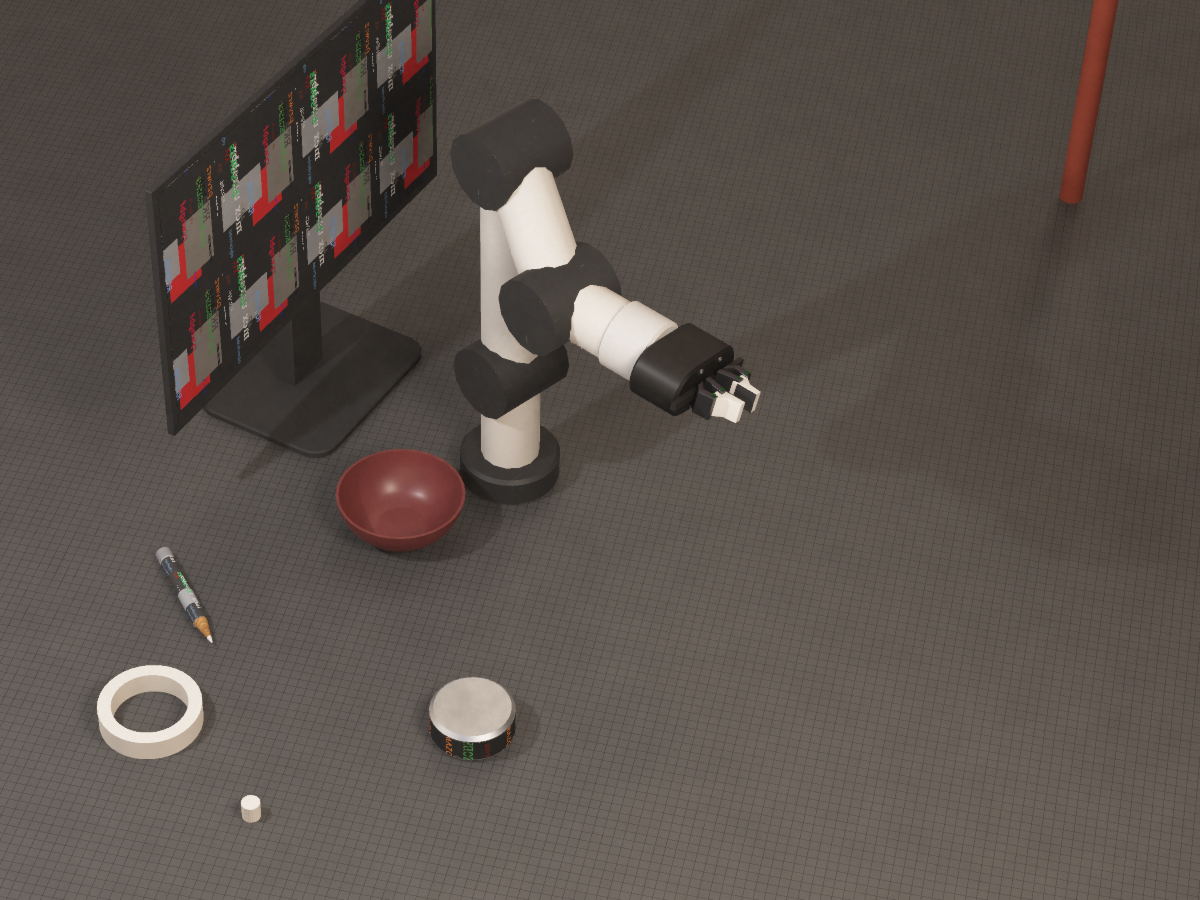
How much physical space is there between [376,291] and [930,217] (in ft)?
2.214

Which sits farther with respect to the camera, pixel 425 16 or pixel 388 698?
pixel 425 16

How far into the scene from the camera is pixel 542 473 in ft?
10.167

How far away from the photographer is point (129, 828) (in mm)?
2773

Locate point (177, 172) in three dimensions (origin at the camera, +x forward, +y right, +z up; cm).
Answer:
(281.0, -40.8, 26.8)

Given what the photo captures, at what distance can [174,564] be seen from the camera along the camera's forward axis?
9.871ft

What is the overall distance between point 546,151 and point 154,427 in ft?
2.029

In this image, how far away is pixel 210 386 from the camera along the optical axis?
9.930 ft

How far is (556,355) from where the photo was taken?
302.7cm

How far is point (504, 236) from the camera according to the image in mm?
2888

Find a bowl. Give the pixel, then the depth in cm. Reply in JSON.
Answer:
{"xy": [400, 499], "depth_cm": 310.3}

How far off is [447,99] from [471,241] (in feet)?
0.925

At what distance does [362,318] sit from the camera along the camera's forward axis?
3.311 metres

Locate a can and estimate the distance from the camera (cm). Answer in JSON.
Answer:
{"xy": [472, 718], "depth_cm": 284.1}

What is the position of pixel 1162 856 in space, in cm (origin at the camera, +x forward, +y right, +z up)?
(278.7, 53.9, -38.9)

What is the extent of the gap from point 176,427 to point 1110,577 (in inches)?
38.86

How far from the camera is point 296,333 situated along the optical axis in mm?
3180

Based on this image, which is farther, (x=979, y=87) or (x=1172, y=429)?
(x=979, y=87)
